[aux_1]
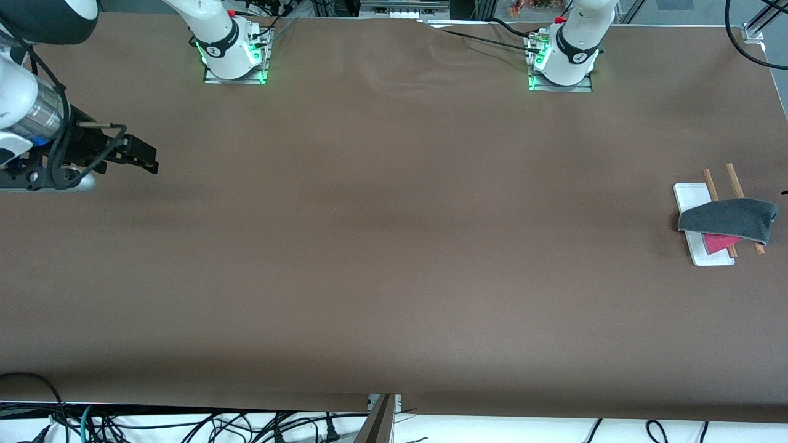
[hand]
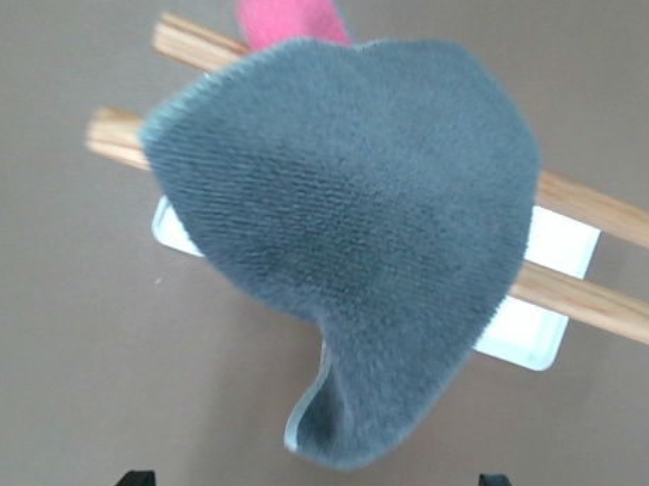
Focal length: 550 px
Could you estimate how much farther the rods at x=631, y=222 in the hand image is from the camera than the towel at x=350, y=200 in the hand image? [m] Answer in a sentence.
The rods at x=631, y=222 in the hand image is farther from the camera than the towel at x=350, y=200 in the hand image by 0.087 meters.

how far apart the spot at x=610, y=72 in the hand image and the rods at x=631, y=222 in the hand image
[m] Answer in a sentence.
Between the spot at x=610, y=72 in the hand image and the rods at x=631, y=222 in the hand image, the distance is 0.164 meters.

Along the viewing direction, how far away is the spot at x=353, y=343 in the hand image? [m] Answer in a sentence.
The depth of the spot at x=353, y=343 in the hand image is 0.127 meters.

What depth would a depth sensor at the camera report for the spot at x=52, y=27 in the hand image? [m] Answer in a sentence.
The estimated depth of the spot at x=52, y=27 in the hand image from the camera is 0.317 meters.

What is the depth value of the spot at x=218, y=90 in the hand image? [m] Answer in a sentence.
The spot at x=218, y=90 in the hand image appears at a camera distance of 0.125 meters.

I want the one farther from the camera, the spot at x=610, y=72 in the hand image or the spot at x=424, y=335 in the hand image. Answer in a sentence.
Ranking the spot at x=610, y=72 in the hand image and the spot at x=424, y=335 in the hand image by depth, the farther comes out as the spot at x=610, y=72 in the hand image.

